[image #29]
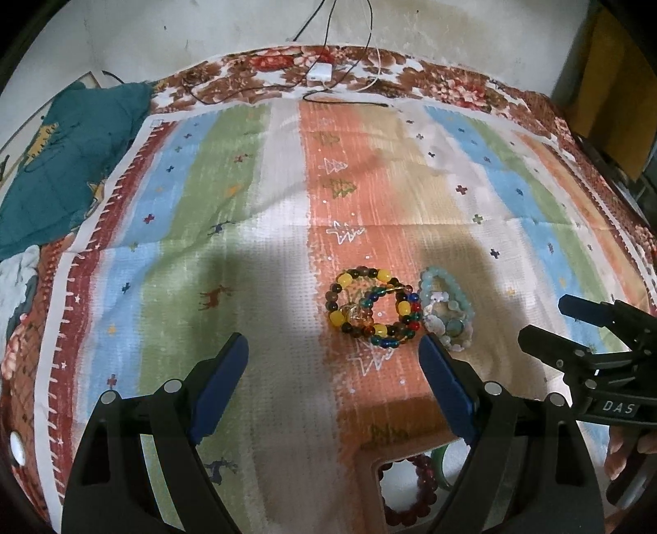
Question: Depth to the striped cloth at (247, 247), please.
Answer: About 25.9cm.

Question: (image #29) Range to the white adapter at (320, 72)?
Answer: About 56.0cm.

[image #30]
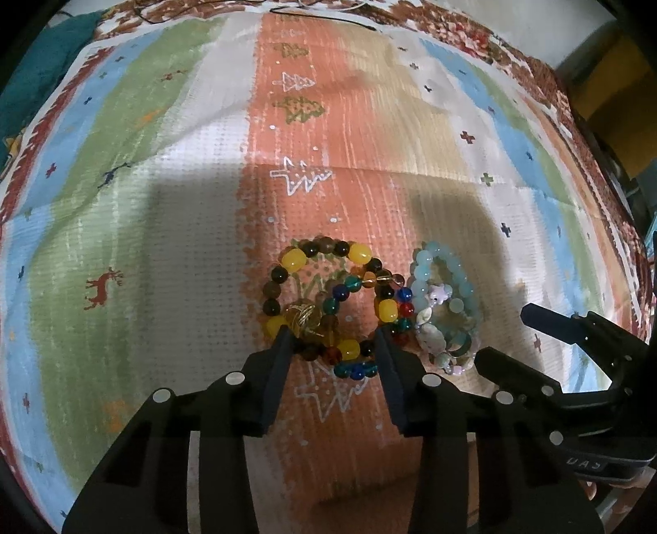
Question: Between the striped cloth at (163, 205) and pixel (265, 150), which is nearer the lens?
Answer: The striped cloth at (163, 205).

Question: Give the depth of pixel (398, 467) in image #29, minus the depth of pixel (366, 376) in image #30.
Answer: 2.1cm.

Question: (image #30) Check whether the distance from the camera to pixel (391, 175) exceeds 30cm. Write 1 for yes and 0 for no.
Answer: 0

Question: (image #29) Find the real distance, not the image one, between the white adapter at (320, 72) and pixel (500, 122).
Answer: About 56.8cm.

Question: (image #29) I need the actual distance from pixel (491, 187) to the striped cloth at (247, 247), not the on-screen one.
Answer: About 38.5cm.

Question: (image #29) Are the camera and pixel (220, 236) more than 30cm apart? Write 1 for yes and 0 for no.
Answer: 0

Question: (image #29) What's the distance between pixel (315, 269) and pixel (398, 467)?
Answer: About 20.1cm.

